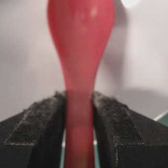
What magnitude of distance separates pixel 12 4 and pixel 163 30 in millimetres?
90

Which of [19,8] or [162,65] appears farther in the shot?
[19,8]

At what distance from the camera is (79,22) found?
18.1 cm

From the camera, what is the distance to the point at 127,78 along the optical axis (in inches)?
7.59

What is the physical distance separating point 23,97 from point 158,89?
0.248 ft

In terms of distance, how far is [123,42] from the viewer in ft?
0.65

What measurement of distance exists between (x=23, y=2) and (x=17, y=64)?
3.8cm

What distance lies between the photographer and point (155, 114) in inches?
6.23

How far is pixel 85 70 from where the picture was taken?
0.561ft

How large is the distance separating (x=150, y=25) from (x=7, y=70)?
3.38 inches

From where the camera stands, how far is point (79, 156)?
5.80 inches

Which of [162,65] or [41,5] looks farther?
[41,5]

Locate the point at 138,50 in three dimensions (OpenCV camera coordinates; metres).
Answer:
(0.031, -0.019, 0.192)

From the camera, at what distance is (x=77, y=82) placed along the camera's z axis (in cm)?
16.8

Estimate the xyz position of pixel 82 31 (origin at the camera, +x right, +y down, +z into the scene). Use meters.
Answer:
(-0.001, -0.028, 0.180)

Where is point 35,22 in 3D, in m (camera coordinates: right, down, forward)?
(-0.030, -0.037, 0.210)

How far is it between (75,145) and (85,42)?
55 millimetres

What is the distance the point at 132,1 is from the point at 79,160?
0.10 meters

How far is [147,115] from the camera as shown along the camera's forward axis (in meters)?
0.16

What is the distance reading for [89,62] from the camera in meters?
0.17
